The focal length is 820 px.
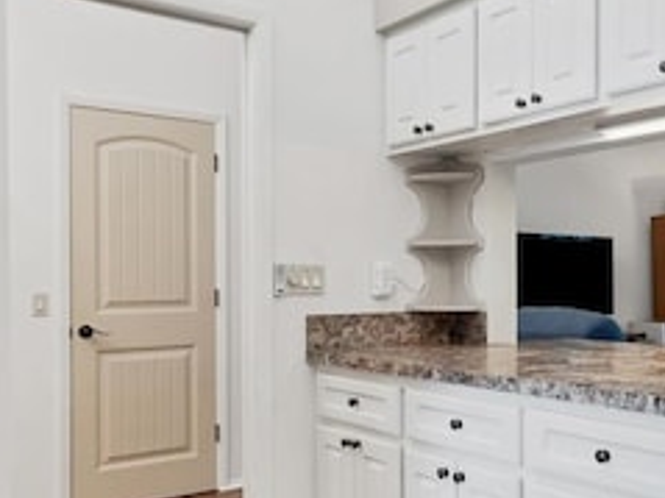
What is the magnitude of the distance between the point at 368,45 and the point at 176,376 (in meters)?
2.36

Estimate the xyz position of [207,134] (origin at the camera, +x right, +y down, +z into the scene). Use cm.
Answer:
(-66, -63, 496)

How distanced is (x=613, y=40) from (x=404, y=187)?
4.03 feet

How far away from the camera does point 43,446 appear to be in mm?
4463

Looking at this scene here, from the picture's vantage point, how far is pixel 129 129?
4.75 meters

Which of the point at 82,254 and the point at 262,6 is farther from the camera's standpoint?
the point at 82,254

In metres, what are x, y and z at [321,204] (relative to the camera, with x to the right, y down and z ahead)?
(-0.02, -0.16, 3.16)

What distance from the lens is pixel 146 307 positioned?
4777mm

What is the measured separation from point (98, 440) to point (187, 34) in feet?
7.41

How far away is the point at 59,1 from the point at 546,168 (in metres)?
3.92

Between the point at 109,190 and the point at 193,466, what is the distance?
1.58 meters

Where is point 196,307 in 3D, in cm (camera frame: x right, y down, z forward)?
(-72, 34, 490)

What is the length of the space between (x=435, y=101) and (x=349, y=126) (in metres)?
0.38

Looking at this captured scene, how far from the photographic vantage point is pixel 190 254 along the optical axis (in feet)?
16.0

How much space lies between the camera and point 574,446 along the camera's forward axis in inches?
73.2

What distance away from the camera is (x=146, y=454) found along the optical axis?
4700mm

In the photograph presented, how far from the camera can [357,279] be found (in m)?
3.21

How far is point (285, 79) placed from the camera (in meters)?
3.11

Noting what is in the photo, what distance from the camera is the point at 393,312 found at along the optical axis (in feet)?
10.7

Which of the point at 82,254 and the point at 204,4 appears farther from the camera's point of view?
the point at 82,254
